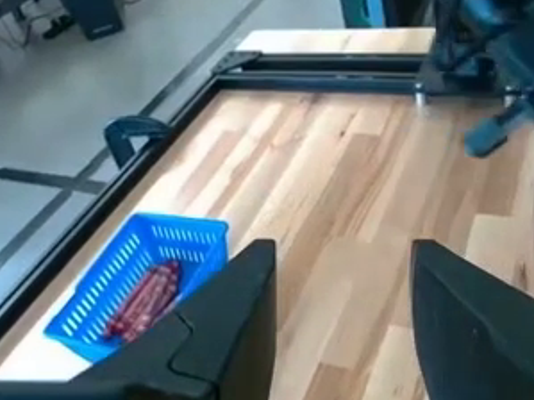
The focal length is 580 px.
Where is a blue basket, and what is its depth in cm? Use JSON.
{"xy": [156, 238], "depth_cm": 58.5}
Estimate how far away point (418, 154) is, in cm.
65.2
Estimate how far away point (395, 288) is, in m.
0.510
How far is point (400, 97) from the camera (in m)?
0.751
